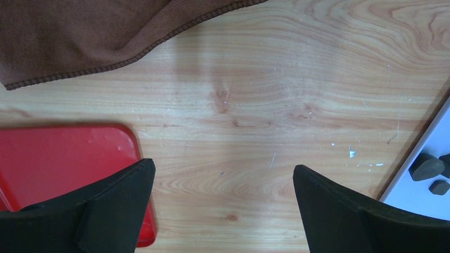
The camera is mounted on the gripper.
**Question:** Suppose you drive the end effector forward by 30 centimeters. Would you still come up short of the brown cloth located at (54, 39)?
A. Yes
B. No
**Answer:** B

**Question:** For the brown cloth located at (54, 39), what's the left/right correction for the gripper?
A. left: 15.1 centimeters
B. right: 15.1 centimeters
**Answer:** A

